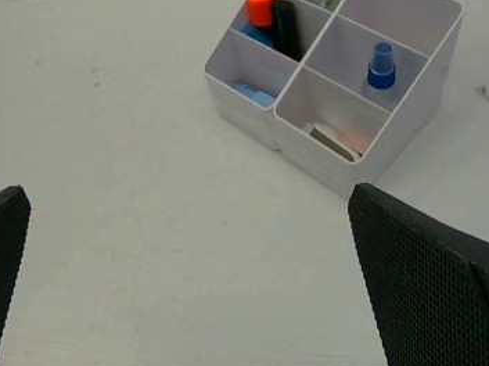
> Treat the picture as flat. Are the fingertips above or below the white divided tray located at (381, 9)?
below
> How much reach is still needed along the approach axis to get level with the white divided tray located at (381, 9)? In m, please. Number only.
0.31
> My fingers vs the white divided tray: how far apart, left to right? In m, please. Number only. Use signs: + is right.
+0.17
